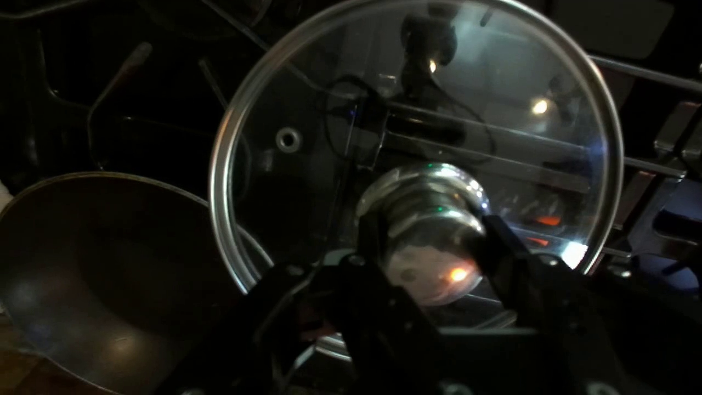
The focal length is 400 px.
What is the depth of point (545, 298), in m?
0.100
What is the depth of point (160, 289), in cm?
32.3
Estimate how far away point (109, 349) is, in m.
0.313
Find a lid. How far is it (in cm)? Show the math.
Position in the image: (522, 119)
Edge pixels: (214, 150), (618, 126)
Size in pixels = sqrt((618 - 214)^2 + (150 - 126)^2) = 405 px
Real size ≈ 17.7 cm
Depth = focal length * real size / size in pixels = 400 * 17.7 / 405 = 17.5 cm
